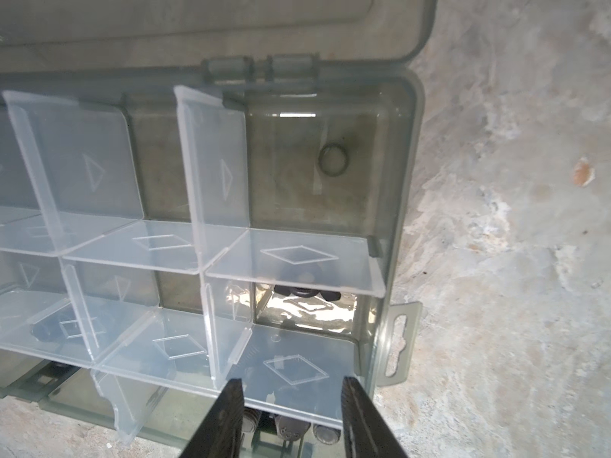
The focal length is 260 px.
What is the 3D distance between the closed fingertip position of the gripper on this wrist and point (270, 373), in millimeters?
56

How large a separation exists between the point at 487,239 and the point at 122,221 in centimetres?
21.2

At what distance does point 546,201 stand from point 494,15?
0.269 feet

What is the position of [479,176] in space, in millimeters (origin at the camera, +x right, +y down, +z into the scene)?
(86, -24, 132)

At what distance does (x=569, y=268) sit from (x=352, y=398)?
136mm

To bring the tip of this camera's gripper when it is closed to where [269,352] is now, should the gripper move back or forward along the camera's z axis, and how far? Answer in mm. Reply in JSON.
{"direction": "forward", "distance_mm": 63}

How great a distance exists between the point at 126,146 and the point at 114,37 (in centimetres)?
5.5

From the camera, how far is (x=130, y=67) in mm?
145

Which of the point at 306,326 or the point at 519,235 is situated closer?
the point at 519,235

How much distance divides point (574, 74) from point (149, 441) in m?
0.418

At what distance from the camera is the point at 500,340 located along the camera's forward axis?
0.502ft

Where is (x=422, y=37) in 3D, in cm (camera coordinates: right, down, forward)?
(5.2, -8.0, 12.1)

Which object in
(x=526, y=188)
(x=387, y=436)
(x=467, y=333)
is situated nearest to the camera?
(x=387, y=436)

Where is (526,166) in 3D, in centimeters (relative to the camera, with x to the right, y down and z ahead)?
(10.4, -2.7, 12.8)

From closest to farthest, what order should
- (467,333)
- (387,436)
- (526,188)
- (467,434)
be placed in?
1. (387,436)
2. (526,188)
3. (467,333)
4. (467,434)

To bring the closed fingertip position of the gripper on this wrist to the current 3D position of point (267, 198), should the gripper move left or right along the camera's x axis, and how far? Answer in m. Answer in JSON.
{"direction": "left", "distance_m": 0.019}

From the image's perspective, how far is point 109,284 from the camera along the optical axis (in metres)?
0.147

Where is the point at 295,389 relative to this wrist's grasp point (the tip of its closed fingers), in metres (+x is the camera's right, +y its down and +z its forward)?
(-0.002, 0.026, 0.041)

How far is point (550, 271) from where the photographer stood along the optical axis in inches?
5.43

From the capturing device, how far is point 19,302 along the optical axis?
0.605 feet

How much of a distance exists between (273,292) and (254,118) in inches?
3.89

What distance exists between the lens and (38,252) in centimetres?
11.7

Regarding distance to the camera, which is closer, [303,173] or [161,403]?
[303,173]

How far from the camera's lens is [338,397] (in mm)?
130

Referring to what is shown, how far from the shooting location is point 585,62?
0.376 ft

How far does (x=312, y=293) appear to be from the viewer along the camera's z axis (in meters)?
0.162
